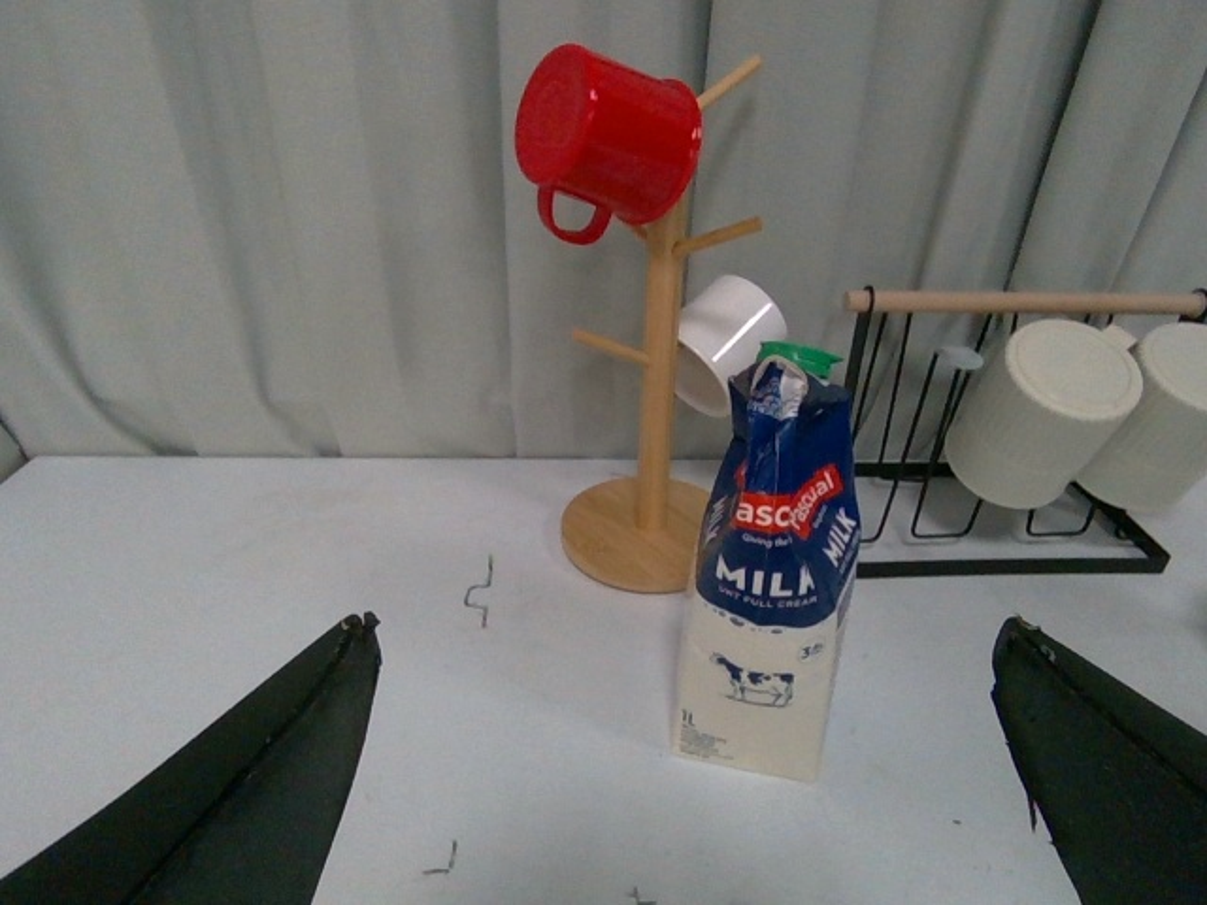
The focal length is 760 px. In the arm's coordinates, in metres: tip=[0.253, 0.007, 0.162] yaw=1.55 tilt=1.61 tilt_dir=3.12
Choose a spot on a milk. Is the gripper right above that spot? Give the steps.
Milk: pixel (770, 564)
Going straight down, the gripper lands: below the picture
Offset right in the picture ≈ 0.063 m
Offset up in the picture ≈ 0.165 m
Picture right, in the arm's axes = (cos(yaw), sin(yaw)) = (cos(1.55), sin(1.55)) = (0.021, 1.000)
Picture up, in the arm's axes = (-sin(yaw), cos(yaw)) = (-1.000, 0.021)
Move = offset right × picture right + offset up × picture up = 0.063 × (0.021, 1.000) + 0.165 × (-1.000, 0.021) = (-0.164, 0.066) m
Target = tip + move = (0.253, 0.007) + (-0.164, 0.066) = (0.089, 0.073) m
Distance to move = √((-0.164)² + 0.066²) = 0.177 m
Lined up (within 0.02 m)? 0.177 ≥ 0.02, so no
